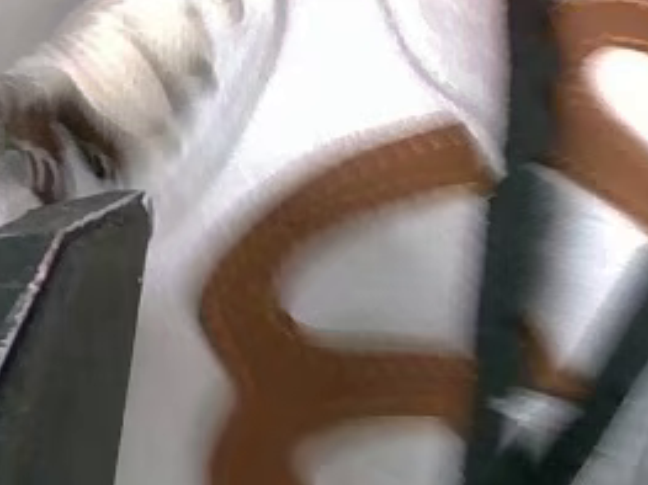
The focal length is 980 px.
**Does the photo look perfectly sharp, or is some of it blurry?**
Some of it is blurry

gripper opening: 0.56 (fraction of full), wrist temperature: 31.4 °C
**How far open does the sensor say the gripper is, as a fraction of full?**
0.56 of full

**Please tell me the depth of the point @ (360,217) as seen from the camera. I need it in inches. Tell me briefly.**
The point @ (360,217) is at a depth of 4.7 inches.

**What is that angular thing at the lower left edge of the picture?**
It looks like a dark gripper finger with worn, pale edges.

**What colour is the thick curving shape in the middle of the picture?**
Brown

